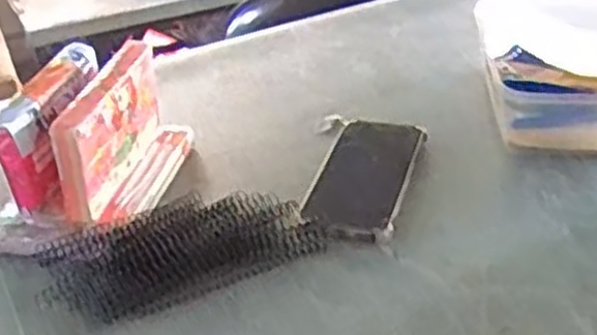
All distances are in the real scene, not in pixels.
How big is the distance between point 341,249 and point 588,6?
421 mm

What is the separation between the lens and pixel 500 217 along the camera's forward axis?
67.9 centimetres

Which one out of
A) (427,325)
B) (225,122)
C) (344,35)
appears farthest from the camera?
(344,35)

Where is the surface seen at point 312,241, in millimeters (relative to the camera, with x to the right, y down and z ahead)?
(12, 60, 652)

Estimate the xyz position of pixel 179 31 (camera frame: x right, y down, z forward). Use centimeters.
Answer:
(-27.1, -31.0, 181.3)

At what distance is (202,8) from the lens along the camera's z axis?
5.530 ft

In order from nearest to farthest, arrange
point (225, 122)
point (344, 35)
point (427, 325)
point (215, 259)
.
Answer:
point (427, 325), point (215, 259), point (225, 122), point (344, 35)

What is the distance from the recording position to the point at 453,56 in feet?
3.161

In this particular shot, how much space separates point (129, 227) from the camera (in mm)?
653

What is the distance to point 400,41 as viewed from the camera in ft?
3.332

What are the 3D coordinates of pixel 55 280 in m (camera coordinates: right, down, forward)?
(-0.185, 0.086, 0.609)

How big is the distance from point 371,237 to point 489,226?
0.102m

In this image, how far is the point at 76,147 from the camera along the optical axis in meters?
0.628

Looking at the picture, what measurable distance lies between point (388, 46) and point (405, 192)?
35.0 centimetres

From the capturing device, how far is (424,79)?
927mm

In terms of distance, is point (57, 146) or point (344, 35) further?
point (344, 35)

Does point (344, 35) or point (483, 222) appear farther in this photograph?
point (344, 35)

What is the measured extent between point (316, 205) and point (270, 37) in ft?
1.399

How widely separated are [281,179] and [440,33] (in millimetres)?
391

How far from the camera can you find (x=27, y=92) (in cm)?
67.7

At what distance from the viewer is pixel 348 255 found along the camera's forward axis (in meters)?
0.644

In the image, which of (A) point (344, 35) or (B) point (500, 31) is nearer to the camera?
(B) point (500, 31)

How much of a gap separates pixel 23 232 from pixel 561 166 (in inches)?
19.25
